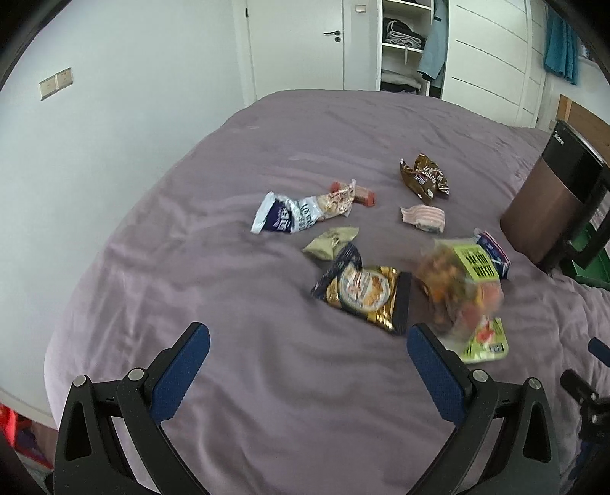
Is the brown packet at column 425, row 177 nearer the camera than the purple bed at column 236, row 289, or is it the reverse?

the purple bed

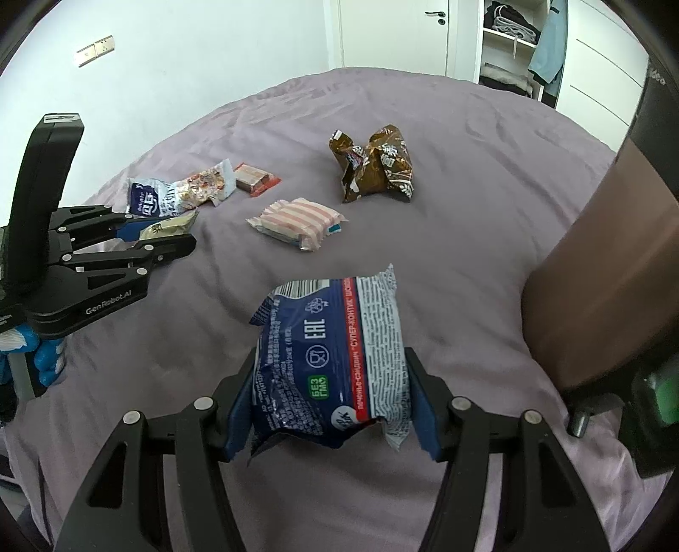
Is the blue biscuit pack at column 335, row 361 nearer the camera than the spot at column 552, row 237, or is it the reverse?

the blue biscuit pack at column 335, row 361

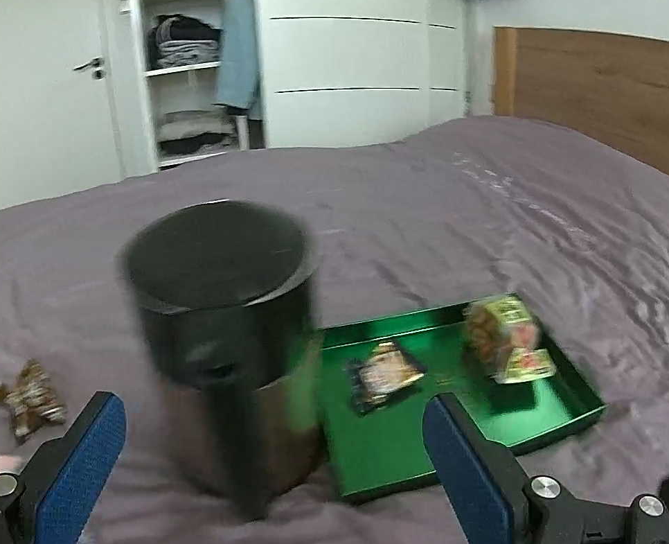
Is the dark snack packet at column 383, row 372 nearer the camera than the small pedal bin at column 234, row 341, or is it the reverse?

the small pedal bin

